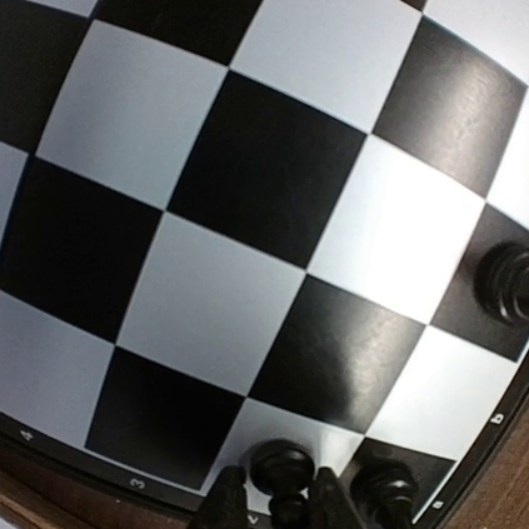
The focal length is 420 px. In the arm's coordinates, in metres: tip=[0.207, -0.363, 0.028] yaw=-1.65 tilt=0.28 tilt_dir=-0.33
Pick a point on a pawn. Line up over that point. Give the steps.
Pawn: pixel (282, 467)
Where the gripper would land: (277, 486)
Error right in the image ≈ 0.001 m
Error up in the image ≈ 0.009 m
Image right, in the arm's axes = (cos(yaw), sin(yaw)) = (cos(-1.65), sin(-1.65)) = (-0.079, -0.997)
Image up, in the arm's axes = (-sin(yaw), cos(yaw)) = (0.997, -0.079)
Move = error right · image right + error up · image up = 0.001 · (-0.079, -0.997) + 0.009 · (0.997, -0.079) = (0.009, -0.002) m
New position = tip + move = (0.207, -0.363) + (0.009, -0.002) = (0.216, -0.365) m
Distance to move = √(0.009² + (-0.002)²) = 0.009 m
Lined up before the move (within 0.02 m)? 0.009 < 0.02, so yes
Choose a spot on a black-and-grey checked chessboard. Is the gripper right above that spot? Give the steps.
Black-and-grey checked chessboard: pixel (188, 199)
Where the gripper would land: (277, 486)
Error right in the image ≈ -0.018 m
Error up in the image ≈ 0.068 m
Image right, in the arm's axes = (cos(yaw), sin(yaw)) = (cos(-1.65), sin(-1.65)) = (-0.079, -0.997)
Image up, in the arm's axes = (-sin(yaw), cos(yaw)) = (0.997, -0.079)
Move = error right · image right + error up · image up = -0.018 · (-0.079, -0.997) + 0.068 · (0.997, -0.079) = (0.069, 0.013) m
New position = tip + move = (0.207, -0.363) + (0.069, 0.013) = (0.276, -0.350) m
Distance to move = √(0.069² + 0.013²) = 0.070 m
Lined up (within 0.02 m)? 0.070 ≥ 0.02, so no
